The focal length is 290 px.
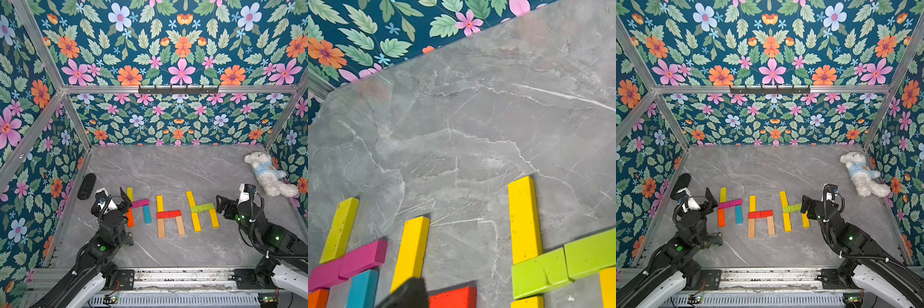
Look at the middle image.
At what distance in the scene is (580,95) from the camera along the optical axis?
1.192ft

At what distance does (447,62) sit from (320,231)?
0.350 metres

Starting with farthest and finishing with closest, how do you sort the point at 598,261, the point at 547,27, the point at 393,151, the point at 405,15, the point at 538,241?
the point at 405,15 > the point at 393,151 > the point at 547,27 > the point at 538,241 > the point at 598,261

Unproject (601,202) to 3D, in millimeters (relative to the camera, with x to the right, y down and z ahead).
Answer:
(147, 50, 283)

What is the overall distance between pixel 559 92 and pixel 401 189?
28.2 centimetres

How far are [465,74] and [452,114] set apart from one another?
0.279 feet

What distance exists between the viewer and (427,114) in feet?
1.851

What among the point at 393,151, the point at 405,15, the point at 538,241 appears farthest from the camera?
the point at 405,15

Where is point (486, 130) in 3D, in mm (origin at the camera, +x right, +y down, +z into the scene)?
(40, -34, 448)

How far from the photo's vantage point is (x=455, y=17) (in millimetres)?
611

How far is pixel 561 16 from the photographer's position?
47.0 centimetres

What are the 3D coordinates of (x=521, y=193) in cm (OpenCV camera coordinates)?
(7.1, 4.4, 34.0)

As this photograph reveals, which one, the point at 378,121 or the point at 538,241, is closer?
the point at 538,241

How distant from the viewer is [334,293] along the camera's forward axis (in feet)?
1.583

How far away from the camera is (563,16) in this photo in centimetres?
46.6

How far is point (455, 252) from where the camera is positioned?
1.247 ft

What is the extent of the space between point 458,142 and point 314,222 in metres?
0.291

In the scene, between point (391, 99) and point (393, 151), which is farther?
point (391, 99)

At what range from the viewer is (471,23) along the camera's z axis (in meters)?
0.609

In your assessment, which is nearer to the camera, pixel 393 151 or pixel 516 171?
pixel 516 171

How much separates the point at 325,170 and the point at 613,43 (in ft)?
1.908

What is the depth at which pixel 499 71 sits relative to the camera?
49.9cm

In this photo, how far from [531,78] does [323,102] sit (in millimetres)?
670
